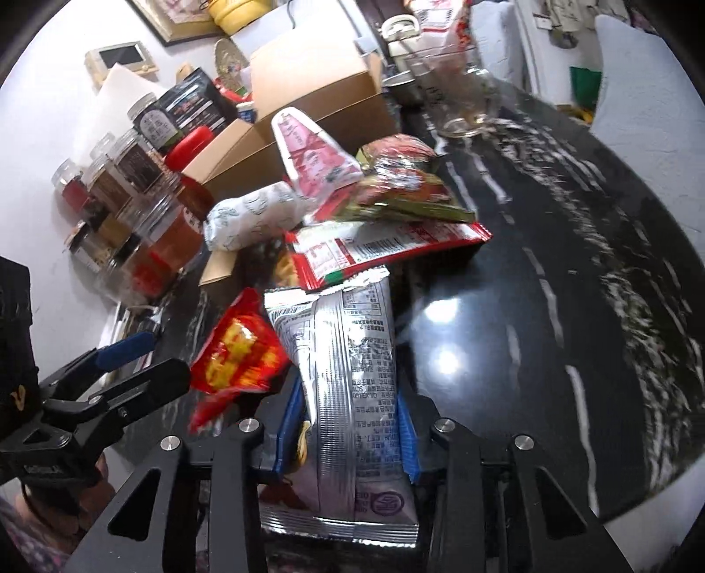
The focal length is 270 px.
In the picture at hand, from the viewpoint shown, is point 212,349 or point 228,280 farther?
point 228,280

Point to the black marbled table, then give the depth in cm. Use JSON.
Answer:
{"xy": [550, 246], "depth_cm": 14.6}

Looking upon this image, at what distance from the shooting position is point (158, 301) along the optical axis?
0.367 metres

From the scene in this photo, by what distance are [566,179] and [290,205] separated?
0.245 metres

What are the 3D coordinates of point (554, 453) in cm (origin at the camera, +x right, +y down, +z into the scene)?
(10.1, 7.4, 8.7)

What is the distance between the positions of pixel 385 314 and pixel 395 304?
2.42 inches

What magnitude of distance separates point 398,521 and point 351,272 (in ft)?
0.377

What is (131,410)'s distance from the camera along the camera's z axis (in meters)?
0.077

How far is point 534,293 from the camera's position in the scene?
0.447 feet

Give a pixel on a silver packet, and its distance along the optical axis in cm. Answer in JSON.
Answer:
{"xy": [353, 366], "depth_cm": 9.7}

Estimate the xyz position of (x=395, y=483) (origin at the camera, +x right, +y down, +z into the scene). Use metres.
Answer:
(0.016, 0.063, 0.077)

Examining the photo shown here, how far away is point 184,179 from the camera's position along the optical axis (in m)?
0.359

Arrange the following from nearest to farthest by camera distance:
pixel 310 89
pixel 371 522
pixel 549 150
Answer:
pixel 371 522, pixel 549 150, pixel 310 89

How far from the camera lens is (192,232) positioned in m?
0.337

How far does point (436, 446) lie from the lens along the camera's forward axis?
2.78 inches

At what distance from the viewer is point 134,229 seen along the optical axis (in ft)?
1.001

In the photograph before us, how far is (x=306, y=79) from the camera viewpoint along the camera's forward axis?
0.370 metres

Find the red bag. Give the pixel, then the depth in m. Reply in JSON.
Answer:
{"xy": [237, 353], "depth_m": 0.170}

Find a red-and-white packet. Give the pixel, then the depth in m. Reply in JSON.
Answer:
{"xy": [387, 246], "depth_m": 0.152}

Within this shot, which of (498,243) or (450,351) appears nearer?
(450,351)

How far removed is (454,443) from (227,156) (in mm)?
427
